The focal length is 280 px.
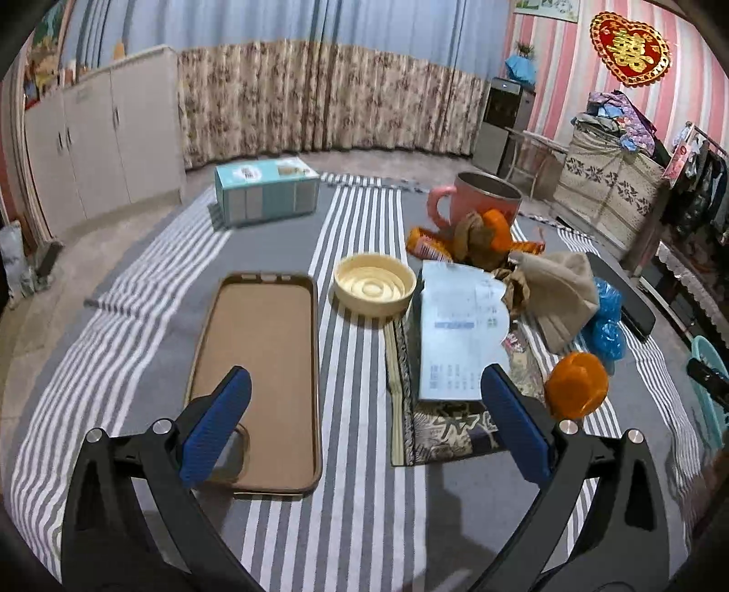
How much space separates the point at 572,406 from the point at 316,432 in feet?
0.518

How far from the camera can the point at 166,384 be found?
132 mm

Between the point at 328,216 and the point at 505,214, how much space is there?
7.44 inches

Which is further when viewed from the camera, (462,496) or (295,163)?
(295,163)

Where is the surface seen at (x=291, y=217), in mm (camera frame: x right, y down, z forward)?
(-79, -79, 294)

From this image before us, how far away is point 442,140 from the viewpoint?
2.477 metres

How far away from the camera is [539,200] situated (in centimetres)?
212.8

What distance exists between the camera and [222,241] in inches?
9.65

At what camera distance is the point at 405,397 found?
14.9 centimetres

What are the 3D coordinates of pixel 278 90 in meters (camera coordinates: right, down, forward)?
(-0.626, -1.451, 1.607)

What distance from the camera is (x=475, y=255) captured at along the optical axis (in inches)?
9.75

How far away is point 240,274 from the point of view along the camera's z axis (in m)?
0.200

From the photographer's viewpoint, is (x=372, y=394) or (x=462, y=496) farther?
(x=372, y=394)

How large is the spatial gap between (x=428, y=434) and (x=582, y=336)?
197 millimetres

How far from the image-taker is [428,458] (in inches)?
4.86

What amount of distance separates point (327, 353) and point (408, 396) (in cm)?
5.7

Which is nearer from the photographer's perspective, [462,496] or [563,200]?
[462,496]

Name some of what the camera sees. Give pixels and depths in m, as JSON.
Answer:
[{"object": "striped grey cloth", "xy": [364, 501], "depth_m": 0.108}, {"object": "teal box", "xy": [266, 191], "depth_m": 0.262}, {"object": "brown phone case", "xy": [269, 345], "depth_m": 0.165}, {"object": "pink mug", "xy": [483, 200], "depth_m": 0.246}, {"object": "cream lid", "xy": [374, 284], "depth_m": 0.213}]
